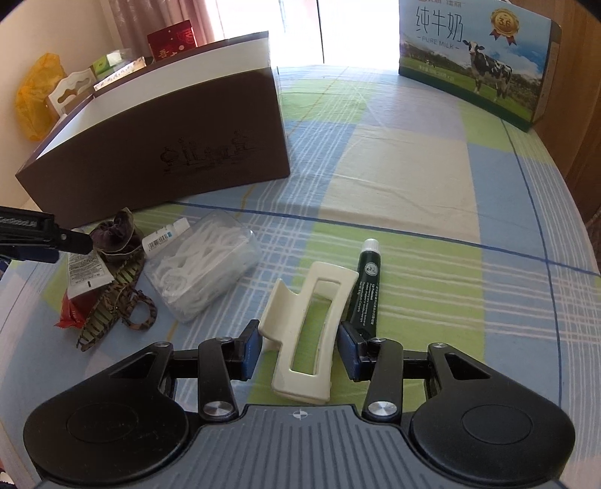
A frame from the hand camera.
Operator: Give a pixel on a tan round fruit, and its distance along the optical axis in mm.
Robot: tan round fruit not found
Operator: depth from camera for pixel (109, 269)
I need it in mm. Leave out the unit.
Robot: 229
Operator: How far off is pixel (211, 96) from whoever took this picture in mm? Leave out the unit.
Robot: 197
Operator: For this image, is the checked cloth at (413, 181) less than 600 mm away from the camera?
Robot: yes
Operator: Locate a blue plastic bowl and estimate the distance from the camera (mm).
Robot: no blue plastic bowl in view
